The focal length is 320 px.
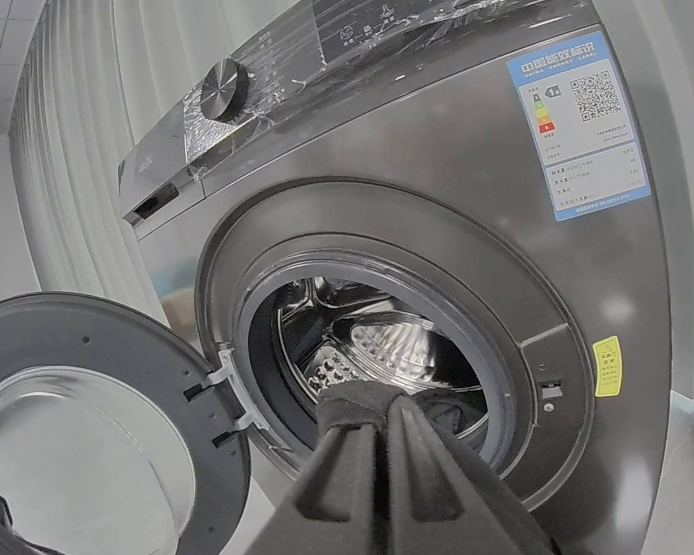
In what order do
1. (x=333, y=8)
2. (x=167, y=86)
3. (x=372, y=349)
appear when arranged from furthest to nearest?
(x=167, y=86) > (x=372, y=349) > (x=333, y=8)

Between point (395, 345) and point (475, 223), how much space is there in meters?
0.489

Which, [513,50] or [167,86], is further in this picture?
[167,86]

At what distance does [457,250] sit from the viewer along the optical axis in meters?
0.230

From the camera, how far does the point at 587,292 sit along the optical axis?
0.619 ft

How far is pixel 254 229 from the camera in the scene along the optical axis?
0.323 metres

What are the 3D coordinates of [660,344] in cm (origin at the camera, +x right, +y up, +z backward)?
(22.5, -5.9, -17.2)

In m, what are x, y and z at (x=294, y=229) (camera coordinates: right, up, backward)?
(-0.049, 0.044, -0.299)

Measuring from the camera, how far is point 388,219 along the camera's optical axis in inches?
9.76

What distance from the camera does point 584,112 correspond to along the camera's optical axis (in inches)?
5.87

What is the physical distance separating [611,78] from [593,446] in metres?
0.294

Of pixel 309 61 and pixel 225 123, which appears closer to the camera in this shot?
pixel 309 61

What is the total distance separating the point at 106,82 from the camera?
105.2cm

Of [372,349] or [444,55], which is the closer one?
[444,55]

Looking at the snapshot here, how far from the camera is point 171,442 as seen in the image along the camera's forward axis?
371mm

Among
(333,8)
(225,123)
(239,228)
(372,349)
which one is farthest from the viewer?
(372,349)

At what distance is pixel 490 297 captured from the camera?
232mm

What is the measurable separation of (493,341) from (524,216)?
0.107 metres

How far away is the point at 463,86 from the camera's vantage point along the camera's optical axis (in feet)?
0.582

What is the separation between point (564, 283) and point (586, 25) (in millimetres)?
172

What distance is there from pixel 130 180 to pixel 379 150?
38.1cm

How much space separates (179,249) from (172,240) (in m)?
0.016

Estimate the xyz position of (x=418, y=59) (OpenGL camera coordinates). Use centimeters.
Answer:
(4.7, 14.6, -18.2)
